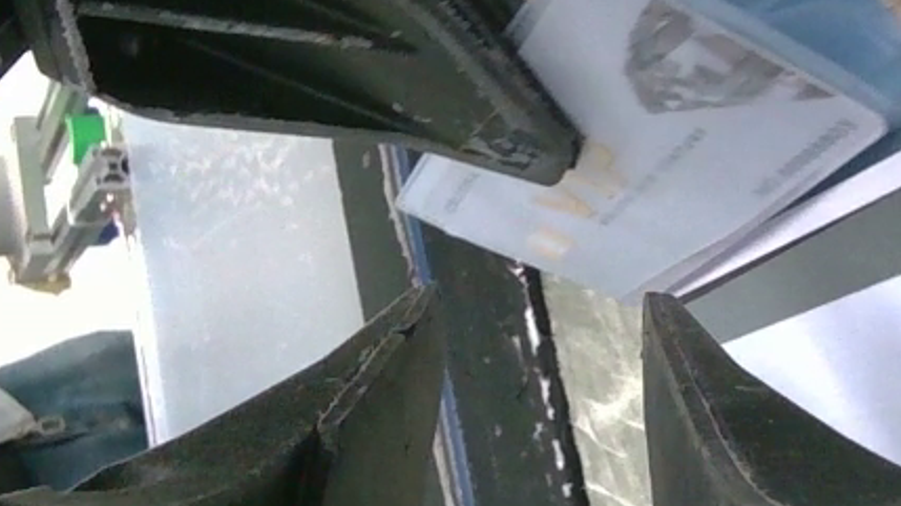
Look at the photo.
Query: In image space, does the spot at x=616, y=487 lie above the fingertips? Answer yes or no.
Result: No.
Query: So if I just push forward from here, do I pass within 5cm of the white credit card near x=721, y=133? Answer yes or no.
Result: Yes.
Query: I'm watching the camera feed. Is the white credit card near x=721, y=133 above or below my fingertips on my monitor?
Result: Above.
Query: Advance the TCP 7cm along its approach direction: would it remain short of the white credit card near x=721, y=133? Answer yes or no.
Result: No.
